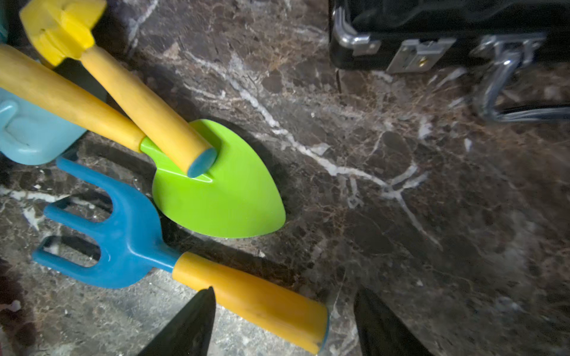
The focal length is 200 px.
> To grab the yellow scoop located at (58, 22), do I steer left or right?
left
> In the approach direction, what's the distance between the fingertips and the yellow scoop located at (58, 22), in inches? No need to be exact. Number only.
4
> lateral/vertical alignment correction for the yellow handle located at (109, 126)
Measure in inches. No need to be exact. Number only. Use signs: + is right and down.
[-5, -2]
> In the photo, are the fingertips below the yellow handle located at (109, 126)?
yes
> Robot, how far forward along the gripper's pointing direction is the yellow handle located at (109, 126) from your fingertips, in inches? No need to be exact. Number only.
3
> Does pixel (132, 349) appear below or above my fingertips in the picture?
below
